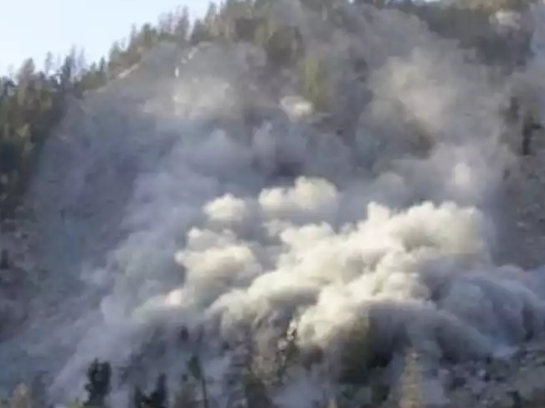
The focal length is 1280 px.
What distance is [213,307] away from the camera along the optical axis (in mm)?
64993

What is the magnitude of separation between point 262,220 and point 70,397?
64.3 feet

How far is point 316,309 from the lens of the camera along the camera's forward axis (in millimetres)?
61998

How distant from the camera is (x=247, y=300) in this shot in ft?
210

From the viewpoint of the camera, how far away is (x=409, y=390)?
47.9 meters

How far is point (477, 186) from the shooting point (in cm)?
7843

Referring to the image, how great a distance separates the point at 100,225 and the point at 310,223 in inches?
543

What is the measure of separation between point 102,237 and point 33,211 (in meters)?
5.31

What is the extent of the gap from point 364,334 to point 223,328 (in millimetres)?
7906

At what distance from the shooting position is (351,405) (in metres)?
55.1

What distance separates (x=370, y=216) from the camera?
72608mm

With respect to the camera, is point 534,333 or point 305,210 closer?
point 534,333

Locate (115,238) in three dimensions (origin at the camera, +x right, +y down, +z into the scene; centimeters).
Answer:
(-944, 210, 7722)

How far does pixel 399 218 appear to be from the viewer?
70.6 m

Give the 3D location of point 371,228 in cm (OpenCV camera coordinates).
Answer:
(546, 137, 7064)

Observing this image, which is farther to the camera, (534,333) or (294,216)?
(294,216)

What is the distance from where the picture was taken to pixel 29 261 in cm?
7553

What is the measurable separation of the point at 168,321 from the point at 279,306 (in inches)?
228

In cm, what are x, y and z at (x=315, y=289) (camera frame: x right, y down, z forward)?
(216, 434, 6460)

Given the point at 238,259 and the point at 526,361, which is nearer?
the point at 526,361

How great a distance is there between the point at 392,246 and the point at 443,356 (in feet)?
30.8
